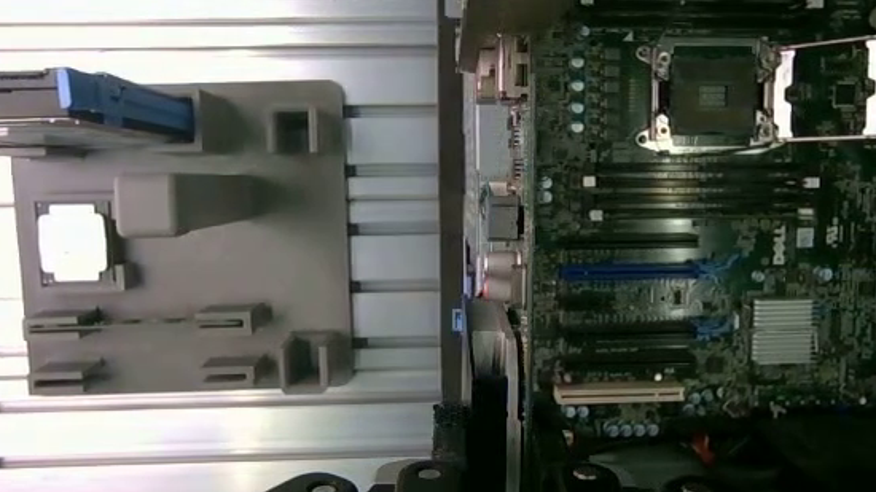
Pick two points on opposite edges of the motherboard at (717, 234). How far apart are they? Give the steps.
Actual size: about 25.5 cm
Edge pixels: (717, 37), (717, 416)
Size in pixels = 416 - 37 = 379 px
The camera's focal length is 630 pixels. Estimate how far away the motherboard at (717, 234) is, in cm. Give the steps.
Depth = focal length * actual size / size in pixels = 630 * 25.5 / 379 = 42.4 cm
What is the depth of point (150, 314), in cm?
42.1
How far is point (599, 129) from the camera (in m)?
0.41
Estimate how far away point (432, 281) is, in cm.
43.6
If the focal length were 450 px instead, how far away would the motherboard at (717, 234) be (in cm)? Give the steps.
Depth = focal length * actual size / size in pixels = 450 * 25.5 / 379 = 30.3 cm
